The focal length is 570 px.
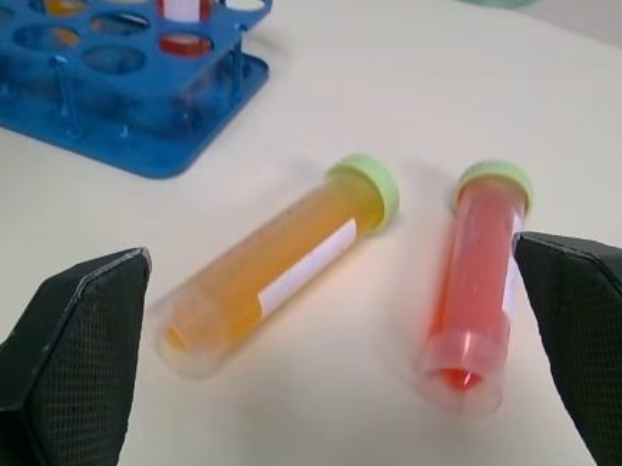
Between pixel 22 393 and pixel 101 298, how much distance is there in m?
0.021

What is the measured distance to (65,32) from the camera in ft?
0.862

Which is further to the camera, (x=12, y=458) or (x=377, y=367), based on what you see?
(x=377, y=367)

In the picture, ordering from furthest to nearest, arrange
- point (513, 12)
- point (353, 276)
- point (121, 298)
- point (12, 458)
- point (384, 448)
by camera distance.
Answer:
1. point (513, 12)
2. point (353, 276)
3. point (384, 448)
4. point (121, 298)
5. point (12, 458)

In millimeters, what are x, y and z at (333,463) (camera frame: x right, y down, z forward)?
(7, 72, 175)

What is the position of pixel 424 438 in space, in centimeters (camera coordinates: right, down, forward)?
(3.8, 6.8, 18.7)

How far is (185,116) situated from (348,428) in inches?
6.87

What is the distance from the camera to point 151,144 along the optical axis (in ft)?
0.878

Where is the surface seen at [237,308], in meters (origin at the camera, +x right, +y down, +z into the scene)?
(-0.025, 0.026, 0.190)

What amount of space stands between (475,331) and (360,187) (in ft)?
0.260

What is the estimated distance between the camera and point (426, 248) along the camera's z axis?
10.01 inches

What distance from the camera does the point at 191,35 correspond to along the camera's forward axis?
0.278 metres

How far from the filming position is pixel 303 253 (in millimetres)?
211

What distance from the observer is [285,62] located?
35.6 cm

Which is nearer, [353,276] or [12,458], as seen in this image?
[12,458]

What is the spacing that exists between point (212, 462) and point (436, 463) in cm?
7.2

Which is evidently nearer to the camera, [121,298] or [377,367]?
[121,298]

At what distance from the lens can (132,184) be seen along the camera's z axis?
25.6 centimetres

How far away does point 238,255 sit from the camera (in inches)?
8.10

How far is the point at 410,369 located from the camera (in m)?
0.206

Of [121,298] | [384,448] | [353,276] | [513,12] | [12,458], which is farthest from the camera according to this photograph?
[513,12]

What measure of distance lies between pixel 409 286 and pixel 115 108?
0.166m
